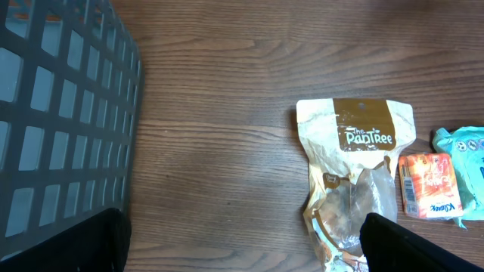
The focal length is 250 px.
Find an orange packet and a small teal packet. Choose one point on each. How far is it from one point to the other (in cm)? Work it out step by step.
Orange packet: at (427, 174), depth: about 29.1 cm
Small teal packet: at (461, 143), depth: about 29.9 cm
Difference across the image: about 6.0 cm
Depth difference = 29.9 - 29.1 = 0.8 cm
Straight-line distance = sqrt(difference across the image^2 + depth difference^2) = sqrt(6.0^2 + 0.8^2) = 6.1 cm
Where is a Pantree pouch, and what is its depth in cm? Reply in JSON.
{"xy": [357, 131], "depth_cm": 28.0}
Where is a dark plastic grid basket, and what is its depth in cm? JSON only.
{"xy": [72, 72], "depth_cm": 17.5}
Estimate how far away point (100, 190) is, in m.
0.239
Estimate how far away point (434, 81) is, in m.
0.333
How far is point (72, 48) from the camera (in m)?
0.173
